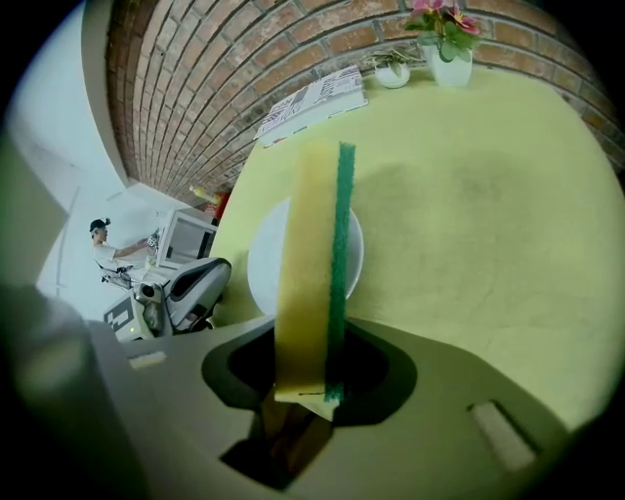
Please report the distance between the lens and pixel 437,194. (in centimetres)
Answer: 10.7cm or so.
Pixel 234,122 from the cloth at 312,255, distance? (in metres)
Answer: Roughly 0.664m.
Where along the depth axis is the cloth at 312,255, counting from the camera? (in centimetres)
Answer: It's 7.1cm away.
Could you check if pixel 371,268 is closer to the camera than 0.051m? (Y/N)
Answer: N.
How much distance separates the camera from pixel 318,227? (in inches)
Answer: Roughly 2.9in from the viewpoint.
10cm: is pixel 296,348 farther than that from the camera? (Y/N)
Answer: N.
